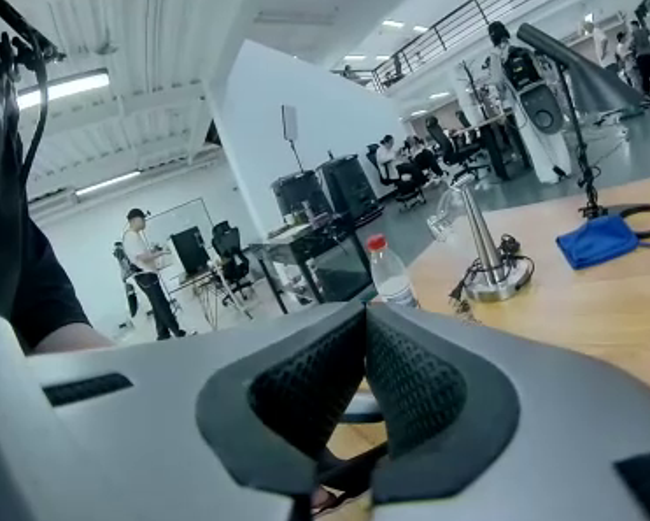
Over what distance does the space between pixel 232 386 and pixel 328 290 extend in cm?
224.3

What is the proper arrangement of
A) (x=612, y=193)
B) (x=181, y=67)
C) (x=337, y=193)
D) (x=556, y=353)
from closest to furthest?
(x=556, y=353), (x=612, y=193), (x=181, y=67), (x=337, y=193)

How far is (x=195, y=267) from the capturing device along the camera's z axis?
10.485 feet

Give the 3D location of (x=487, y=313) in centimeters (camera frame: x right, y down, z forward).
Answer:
(30.5, 11.7, 46.8)

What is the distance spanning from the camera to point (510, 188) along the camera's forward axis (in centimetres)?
229.9

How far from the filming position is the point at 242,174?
125.77 inches

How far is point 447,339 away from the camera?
0.081 metres

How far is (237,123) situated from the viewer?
119.65 inches

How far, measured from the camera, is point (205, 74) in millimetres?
2619

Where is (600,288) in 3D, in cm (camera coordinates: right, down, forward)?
(45.8, 8.6, 32.5)

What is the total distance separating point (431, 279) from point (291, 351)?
673 millimetres

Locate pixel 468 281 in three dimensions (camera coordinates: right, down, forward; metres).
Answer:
(0.312, 0.060, 0.546)

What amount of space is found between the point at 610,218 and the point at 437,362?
2.124ft

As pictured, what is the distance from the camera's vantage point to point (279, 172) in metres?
3.421

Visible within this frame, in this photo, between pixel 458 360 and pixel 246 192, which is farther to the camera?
pixel 246 192

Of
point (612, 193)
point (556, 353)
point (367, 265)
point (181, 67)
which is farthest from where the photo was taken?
point (181, 67)

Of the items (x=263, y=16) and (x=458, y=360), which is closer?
(x=458, y=360)

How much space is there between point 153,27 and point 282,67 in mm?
2036

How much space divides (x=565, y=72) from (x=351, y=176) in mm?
3396

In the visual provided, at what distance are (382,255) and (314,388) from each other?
0.396 metres

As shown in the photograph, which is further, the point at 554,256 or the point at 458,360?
the point at 554,256

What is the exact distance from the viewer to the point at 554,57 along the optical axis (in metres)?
0.314

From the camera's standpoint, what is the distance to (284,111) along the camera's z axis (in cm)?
281.3
